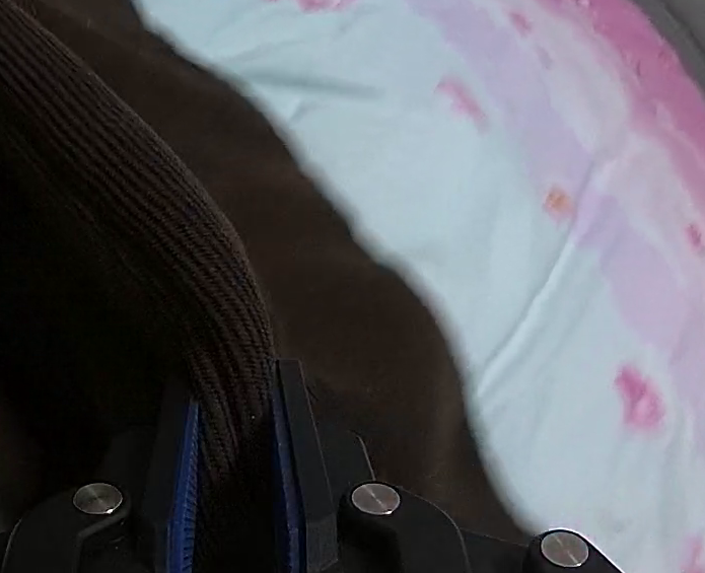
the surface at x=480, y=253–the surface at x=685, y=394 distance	0.268 meters
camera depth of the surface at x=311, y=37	0.365 meters
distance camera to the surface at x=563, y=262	0.419 meters
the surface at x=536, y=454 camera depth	0.313 meters
